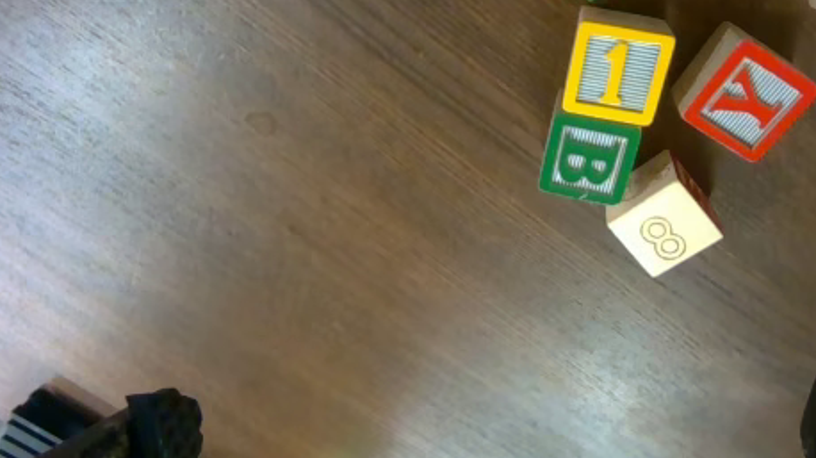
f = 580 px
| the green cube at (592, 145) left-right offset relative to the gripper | Right: 3.8 centimetres |
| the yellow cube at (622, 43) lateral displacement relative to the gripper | Right: 4.4 centimetres |
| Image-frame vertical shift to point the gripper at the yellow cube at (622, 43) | Up |
